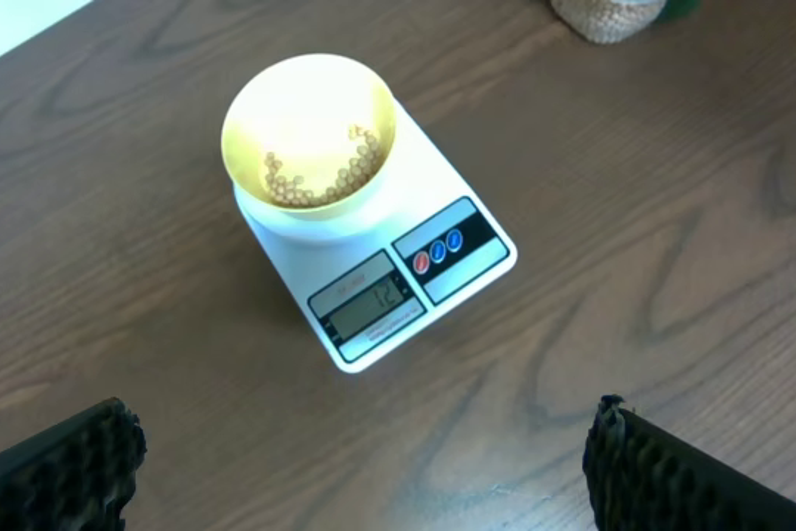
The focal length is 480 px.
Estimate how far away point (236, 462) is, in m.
0.33
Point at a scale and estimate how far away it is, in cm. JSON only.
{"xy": [382, 266], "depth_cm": 34.3}
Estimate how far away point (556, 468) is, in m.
0.31
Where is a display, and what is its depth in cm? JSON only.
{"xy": [379, 300], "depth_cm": 33.9}
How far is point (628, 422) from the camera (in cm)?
8.4
